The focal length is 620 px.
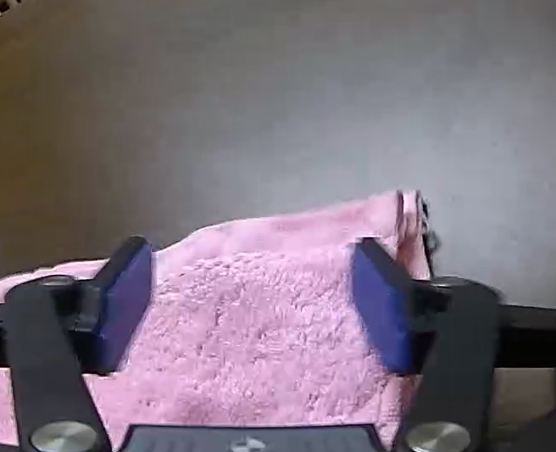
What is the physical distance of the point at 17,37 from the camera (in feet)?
1.57

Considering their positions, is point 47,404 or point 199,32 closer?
point 47,404

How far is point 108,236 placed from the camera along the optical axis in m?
0.26

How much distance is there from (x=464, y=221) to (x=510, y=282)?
26 millimetres

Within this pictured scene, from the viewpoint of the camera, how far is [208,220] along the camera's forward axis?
23.1 cm

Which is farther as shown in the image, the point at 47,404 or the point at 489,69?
the point at 489,69

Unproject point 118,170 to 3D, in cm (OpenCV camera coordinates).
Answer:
(-7.3, -2.4, 28.1)

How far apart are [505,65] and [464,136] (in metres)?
0.03

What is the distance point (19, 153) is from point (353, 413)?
0.27m

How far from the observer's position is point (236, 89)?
0.893ft

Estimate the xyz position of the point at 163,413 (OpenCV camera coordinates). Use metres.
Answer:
(-0.033, 0.056, 0.178)

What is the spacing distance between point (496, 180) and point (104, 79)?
242 mm

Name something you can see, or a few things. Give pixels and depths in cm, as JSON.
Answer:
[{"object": "towel", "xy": [241, 342], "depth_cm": 18.0}]

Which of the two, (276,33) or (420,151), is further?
(276,33)

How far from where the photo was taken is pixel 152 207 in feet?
0.83

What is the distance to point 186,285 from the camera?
0.20 m

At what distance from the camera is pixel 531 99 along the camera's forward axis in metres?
0.19

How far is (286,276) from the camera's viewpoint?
18.7 centimetres
